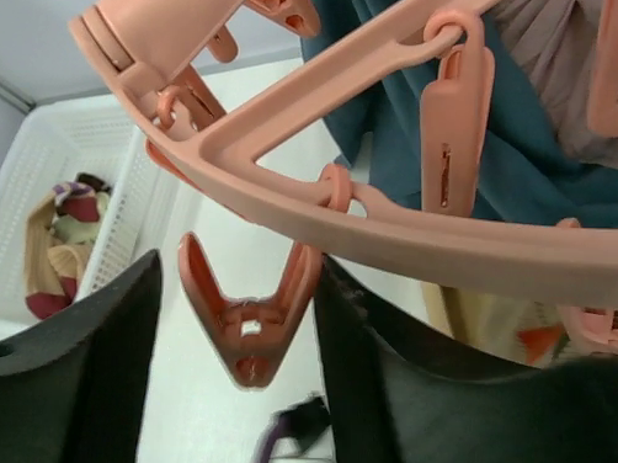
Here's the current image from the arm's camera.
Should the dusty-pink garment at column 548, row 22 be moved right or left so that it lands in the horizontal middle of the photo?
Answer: left
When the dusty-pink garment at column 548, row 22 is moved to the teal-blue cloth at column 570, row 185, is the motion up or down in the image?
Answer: down
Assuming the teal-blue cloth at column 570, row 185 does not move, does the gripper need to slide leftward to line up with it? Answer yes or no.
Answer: no
